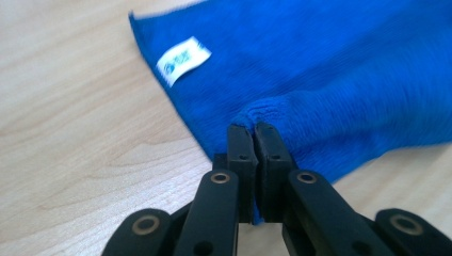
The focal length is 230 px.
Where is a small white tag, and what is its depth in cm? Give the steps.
Location: (187, 54)
Edge pixels: (161, 74), (200, 45)
Size in the image = √((200 − 161)² + (74 − 45)²) = 49 px
True size ≈ 3.5 cm
Depth = focal length × true size ÷ size in the image = 230 × 3.5 ÷ 49 = 16.4 cm
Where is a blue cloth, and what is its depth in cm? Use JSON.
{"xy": [329, 68], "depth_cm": 16.2}
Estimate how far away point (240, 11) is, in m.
0.178
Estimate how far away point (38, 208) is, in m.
0.123
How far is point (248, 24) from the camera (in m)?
0.174
